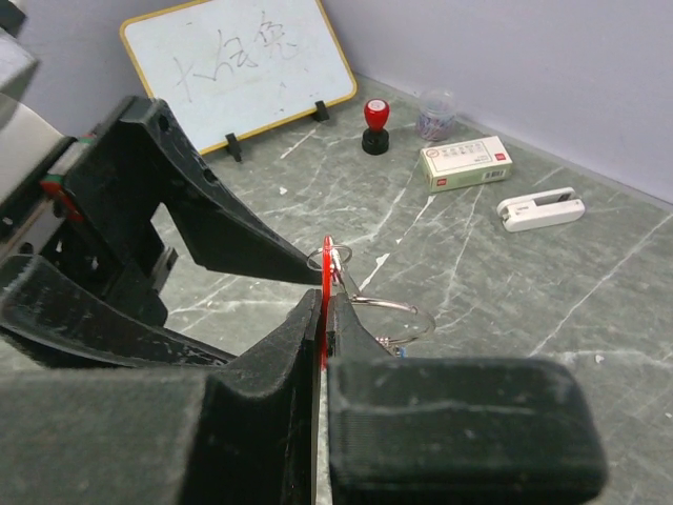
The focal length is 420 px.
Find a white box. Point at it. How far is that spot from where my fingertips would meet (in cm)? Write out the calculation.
Where the fingertips would meet: pixel (335, 296), depth ≈ 14.9 cm
White box: pixel (473, 162), depth ≈ 55.4 cm
Forward = object depth - fingertip depth = 55.4 - 14.9 = 40.5 cm
Right of the fingertips ≈ 17.7 cm
Down from the fingertips ≈ -13.4 cm
Total distance = sqrt(forward^2 + right^2 + down^2) = sqrt(40.5^2 + 17.7^2 + (-13.4)^2) = 46.2 cm
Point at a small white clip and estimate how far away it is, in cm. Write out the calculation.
Pixel: (552, 207)
Opposite edges: (500, 217), (581, 202)
Size in the image = sqrt((581 - 500)^2 + (217 - 202)^2) = 82 px
Physical size ≈ 10.3 cm
Depth = focal length * physical size / size in the image = 420 * 10.3 / 82 = 52.8 cm
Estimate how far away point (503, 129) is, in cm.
63.2
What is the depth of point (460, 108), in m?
0.674
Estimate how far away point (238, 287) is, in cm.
50.3
